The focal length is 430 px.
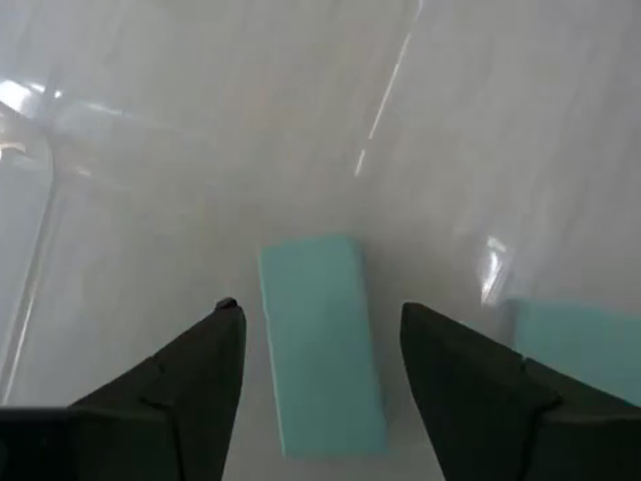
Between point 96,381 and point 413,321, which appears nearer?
point 413,321

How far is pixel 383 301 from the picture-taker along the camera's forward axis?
0.139 m

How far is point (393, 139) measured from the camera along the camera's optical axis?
0.146 m

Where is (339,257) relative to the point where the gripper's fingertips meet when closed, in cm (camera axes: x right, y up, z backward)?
(0.4, 1.5, -1.5)

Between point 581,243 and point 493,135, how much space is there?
0.042 meters

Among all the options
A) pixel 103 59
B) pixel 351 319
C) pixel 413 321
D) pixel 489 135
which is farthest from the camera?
pixel 103 59

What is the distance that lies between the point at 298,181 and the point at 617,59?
0.106 m

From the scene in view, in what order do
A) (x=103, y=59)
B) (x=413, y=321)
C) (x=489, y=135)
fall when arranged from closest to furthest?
(x=413, y=321) → (x=489, y=135) → (x=103, y=59)

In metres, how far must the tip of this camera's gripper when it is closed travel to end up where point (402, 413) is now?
0.047

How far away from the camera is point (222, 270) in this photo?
14.6cm

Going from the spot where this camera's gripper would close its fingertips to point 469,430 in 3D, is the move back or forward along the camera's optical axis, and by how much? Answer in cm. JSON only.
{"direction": "back", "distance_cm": 3.3}

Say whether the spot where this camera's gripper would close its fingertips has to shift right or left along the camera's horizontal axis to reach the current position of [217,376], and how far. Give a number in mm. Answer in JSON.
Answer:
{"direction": "left", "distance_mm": 20}

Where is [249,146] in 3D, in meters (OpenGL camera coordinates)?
(-0.025, 0.033, -0.151)

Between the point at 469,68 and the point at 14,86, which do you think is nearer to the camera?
the point at 469,68

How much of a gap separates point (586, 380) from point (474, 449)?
7.0 cm

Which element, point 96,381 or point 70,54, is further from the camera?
point 70,54

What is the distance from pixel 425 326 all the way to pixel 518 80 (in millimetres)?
96

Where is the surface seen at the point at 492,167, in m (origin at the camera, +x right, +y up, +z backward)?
(0.054, 0.023, -0.141)

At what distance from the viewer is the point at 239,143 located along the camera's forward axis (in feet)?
0.498

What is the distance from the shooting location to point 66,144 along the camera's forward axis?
16.0 cm

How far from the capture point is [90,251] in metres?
0.153

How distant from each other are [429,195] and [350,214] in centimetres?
2.6

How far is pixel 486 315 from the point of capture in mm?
134

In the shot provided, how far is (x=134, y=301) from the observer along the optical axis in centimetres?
14.8

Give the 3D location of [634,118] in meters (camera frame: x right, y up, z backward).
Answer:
(0.095, 0.037, -0.138)

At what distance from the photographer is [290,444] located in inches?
4.64

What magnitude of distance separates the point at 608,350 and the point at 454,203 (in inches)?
2.33
